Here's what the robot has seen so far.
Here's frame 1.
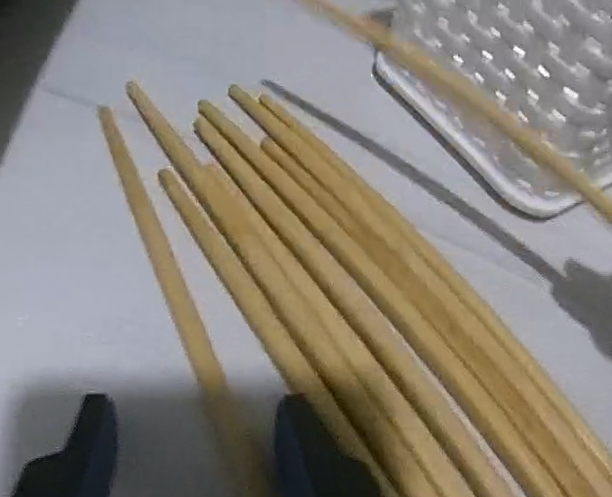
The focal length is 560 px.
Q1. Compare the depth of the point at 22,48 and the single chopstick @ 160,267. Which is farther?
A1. point at 22,48

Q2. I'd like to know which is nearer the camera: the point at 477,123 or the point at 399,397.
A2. point at 399,397

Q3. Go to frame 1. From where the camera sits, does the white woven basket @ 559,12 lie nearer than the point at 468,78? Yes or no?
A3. yes

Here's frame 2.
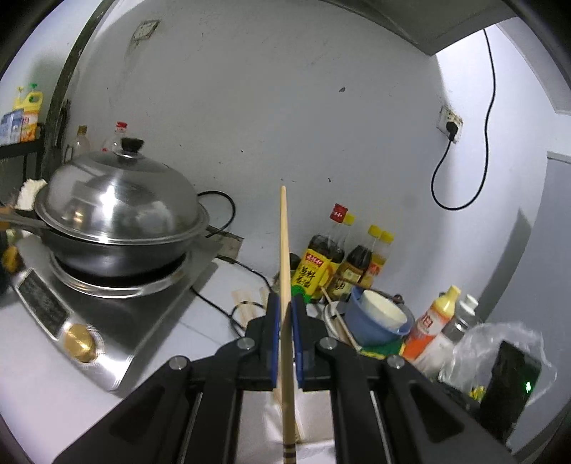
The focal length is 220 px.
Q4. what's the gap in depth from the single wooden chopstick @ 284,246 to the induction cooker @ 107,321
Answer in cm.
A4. 2.6

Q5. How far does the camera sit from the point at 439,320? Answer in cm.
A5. 31.9

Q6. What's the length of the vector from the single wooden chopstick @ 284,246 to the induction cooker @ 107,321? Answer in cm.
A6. 23.3

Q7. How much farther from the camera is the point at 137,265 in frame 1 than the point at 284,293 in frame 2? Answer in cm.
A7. 2.0

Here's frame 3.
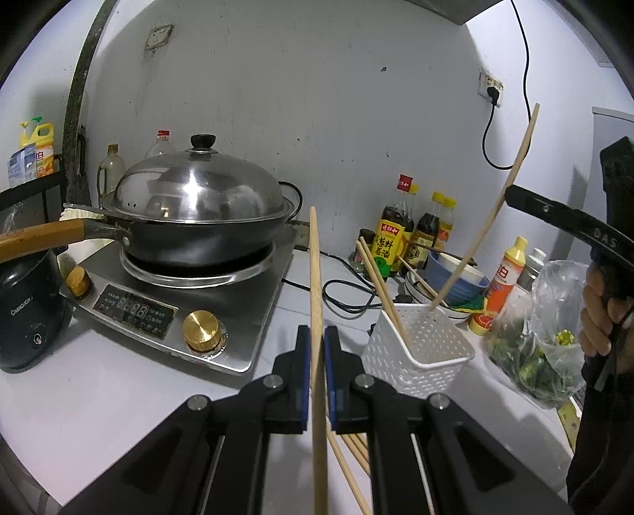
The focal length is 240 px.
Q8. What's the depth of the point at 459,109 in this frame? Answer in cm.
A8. 47.0

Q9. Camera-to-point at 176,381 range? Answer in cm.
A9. 24.2

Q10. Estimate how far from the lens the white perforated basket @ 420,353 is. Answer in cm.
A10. 31.4

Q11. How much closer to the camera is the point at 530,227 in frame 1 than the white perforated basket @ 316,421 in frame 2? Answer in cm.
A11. 6.3

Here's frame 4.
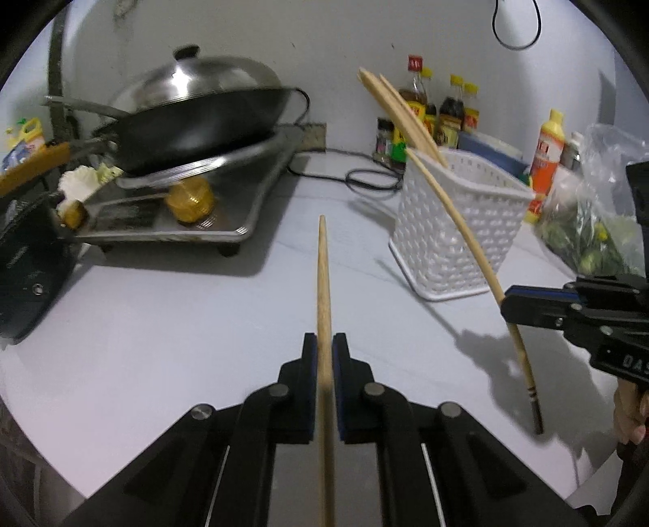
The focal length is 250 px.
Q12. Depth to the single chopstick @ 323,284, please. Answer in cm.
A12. 15.9

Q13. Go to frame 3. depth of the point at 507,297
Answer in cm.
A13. 39.8

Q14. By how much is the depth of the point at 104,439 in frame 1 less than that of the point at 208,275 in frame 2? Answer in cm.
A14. 39.6

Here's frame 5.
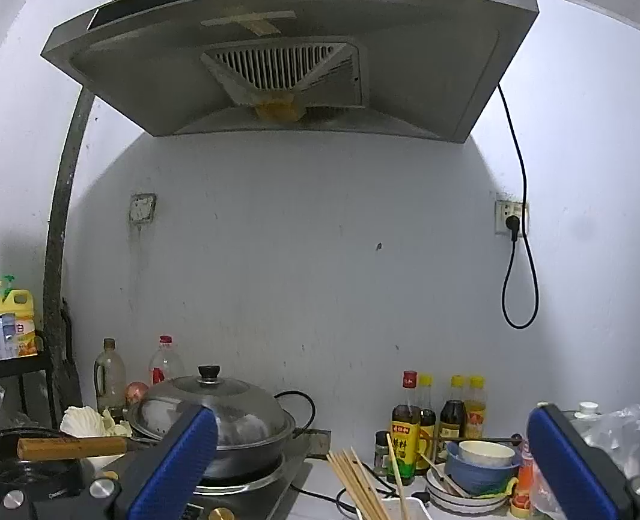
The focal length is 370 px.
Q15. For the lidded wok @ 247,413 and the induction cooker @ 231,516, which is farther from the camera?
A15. lidded wok

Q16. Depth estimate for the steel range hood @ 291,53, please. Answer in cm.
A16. 67.0

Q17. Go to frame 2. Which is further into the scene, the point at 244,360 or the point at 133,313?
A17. point at 133,313

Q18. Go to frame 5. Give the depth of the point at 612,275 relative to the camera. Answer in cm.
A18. 77.3

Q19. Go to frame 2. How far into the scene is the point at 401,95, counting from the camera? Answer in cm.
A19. 42.4

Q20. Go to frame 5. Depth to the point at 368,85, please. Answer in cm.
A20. 76.9

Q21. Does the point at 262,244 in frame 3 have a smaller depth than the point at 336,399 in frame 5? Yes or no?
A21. yes

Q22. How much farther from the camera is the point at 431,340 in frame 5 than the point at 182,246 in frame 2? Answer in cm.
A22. 55.8

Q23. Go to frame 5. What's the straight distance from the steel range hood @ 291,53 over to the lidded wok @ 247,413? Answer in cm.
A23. 69.0

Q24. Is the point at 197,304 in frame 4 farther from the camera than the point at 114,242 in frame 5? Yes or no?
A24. no

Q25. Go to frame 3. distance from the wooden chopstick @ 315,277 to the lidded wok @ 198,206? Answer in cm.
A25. 18.9

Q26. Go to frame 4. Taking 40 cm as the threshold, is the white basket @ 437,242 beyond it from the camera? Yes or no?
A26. no

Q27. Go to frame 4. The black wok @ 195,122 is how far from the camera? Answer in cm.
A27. 20.0

